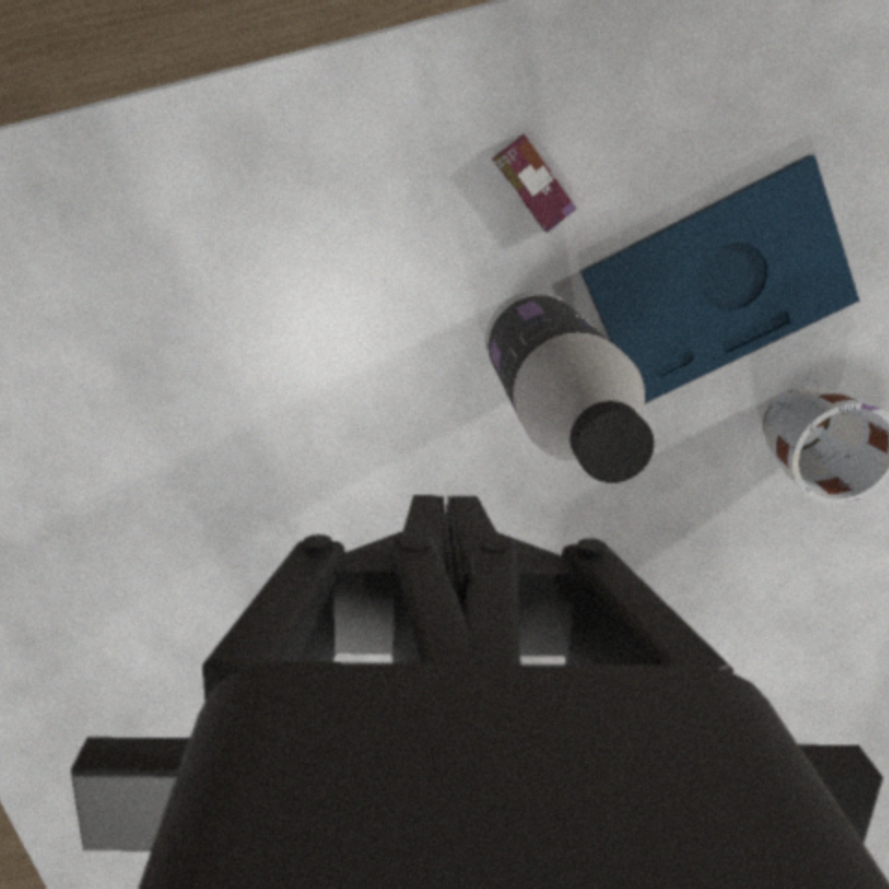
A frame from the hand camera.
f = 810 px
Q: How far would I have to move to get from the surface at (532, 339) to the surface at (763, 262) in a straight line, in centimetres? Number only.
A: 17.5
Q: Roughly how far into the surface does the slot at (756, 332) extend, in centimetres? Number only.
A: 0.5
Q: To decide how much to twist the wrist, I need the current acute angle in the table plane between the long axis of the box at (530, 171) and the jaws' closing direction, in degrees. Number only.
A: 50
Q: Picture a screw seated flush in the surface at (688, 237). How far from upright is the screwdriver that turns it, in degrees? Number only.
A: 0
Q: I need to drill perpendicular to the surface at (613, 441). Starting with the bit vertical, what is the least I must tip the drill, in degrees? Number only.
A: 0
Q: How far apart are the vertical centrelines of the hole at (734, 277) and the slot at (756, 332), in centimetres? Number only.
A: 3.7
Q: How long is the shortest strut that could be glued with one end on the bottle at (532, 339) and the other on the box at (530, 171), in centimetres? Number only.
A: 3.4
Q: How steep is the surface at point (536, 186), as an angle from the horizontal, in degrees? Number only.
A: 0
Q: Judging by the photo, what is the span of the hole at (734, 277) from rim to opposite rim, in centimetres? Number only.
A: 3.9
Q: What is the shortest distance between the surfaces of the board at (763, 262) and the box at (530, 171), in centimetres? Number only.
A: 3.1
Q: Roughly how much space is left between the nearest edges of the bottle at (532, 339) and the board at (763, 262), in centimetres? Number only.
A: 1.2
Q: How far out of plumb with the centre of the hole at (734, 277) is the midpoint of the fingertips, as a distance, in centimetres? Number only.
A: 19.1
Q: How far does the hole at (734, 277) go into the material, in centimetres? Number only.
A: 0.4
